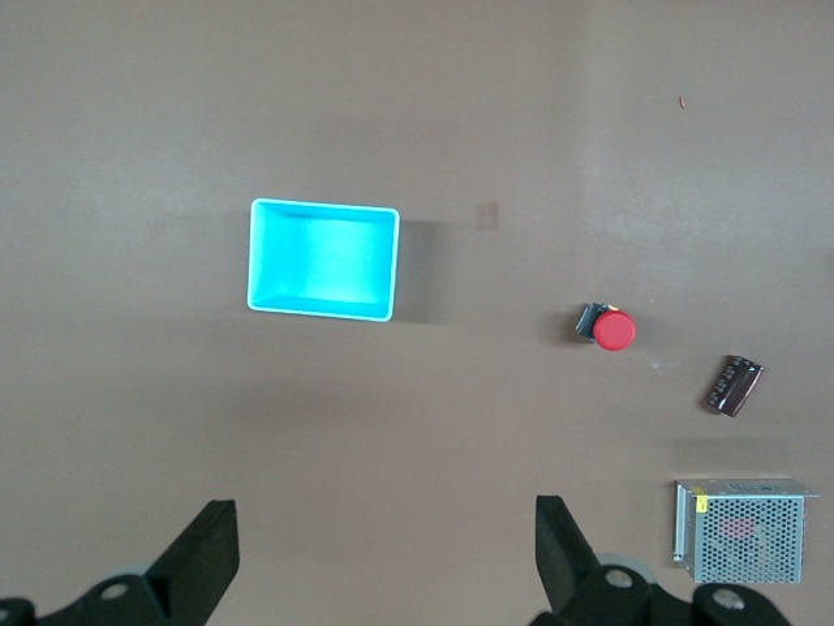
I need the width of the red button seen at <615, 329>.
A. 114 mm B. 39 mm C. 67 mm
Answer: B
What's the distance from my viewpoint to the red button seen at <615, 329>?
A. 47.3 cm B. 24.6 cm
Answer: A
